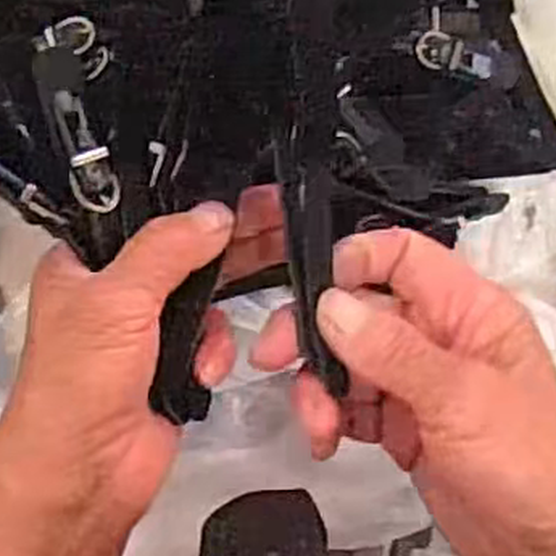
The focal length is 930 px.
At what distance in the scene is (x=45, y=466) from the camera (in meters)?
0.279

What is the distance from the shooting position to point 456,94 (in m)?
0.437

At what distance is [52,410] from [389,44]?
0.233m

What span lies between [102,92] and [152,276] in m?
0.138

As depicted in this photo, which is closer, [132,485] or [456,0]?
[132,485]

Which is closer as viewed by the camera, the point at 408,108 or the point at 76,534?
the point at 76,534

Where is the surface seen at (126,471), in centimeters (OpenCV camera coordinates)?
(-4.8, 6.1, 30.2)

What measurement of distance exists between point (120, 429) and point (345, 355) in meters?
0.075

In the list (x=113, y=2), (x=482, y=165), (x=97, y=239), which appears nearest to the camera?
(x=97, y=239)

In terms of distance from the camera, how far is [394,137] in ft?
1.412

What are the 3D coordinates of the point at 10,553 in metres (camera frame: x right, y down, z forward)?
(-0.078, 0.080, 0.278)

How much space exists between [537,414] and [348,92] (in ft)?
0.602

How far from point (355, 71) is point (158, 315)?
0.174m

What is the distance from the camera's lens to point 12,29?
39.0 cm

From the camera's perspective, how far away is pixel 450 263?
12.53 inches

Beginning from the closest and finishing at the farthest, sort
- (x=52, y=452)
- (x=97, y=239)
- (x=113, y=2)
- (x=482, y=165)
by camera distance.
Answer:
1. (x=52, y=452)
2. (x=97, y=239)
3. (x=113, y=2)
4. (x=482, y=165)

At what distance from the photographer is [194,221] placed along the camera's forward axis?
309 millimetres

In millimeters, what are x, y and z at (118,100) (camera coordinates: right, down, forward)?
(-71, -78, 402)

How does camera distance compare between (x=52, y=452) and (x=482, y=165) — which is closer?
(x=52, y=452)

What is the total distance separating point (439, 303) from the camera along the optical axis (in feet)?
1.041

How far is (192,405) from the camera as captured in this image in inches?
12.73

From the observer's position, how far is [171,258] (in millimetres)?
299
